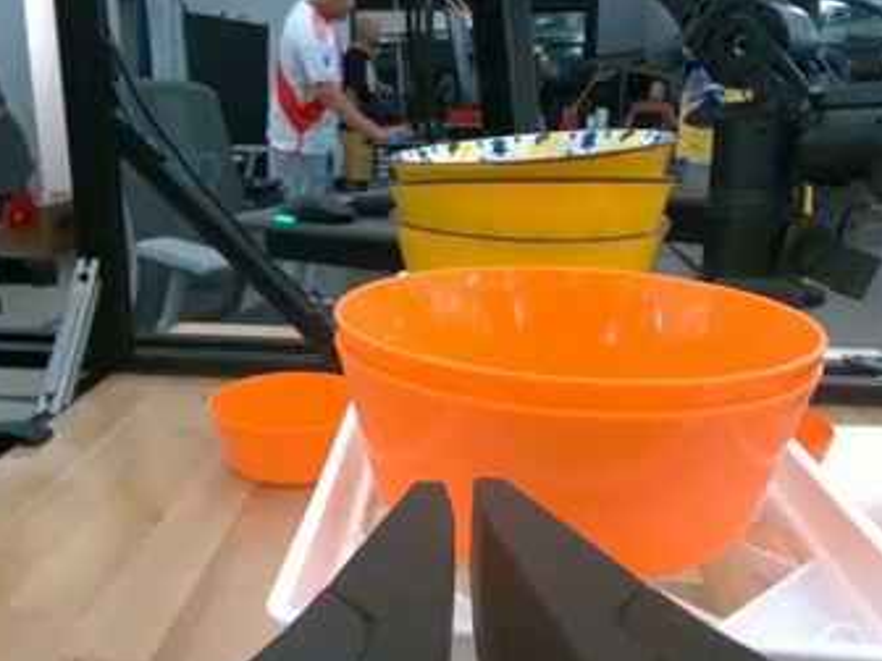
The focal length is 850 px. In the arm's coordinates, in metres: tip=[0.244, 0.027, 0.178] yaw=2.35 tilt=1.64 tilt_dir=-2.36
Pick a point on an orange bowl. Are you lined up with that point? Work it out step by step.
Orange bowl: pixel (594, 339)
Going straight down, the gripper lands: below the image
Error right in the image ≈ 0.056 m
Error up in the image ≈ 0.157 m
Image right, in the arm's axes = (cos(yaw), sin(yaw)) = (cos(2.35), sin(2.35)) = (-0.703, 0.711)
Image up, in the arm's axes = (-sin(yaw), cos(yaw)) = (-0.711, -0.703)
Move = error right × image right + error up × image up = 0.056 × (-0.703, 0.711) + 0.157 × (-0.711, -0.703) = (-0.151, -0.071) m
New position = tip + move = (0.244, 0.027) + (-0.151, -0.071) = (0.093, -0.044) m
Length of the move = √((-0.151)² + (-0.071)²) = 0.167 m
Lined up (within 0.02 m)? 0.167 ≥ 0.02, so no
